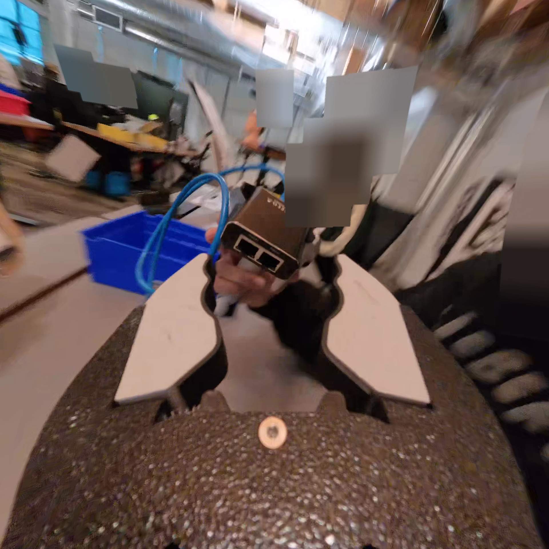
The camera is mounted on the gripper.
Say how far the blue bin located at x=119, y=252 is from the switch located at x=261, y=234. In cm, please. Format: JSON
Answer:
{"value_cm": 37.6}
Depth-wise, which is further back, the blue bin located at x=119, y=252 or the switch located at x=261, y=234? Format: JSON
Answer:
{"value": "blue bin"}
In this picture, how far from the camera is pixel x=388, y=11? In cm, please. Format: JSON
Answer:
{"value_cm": 262.6}
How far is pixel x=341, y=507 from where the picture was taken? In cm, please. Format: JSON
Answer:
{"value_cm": 4.0}
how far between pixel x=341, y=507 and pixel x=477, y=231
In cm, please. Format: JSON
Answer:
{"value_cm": 90.4}
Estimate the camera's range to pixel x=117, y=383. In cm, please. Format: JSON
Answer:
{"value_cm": 6.2}
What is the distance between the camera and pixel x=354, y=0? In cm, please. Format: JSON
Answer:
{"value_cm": 295.6}
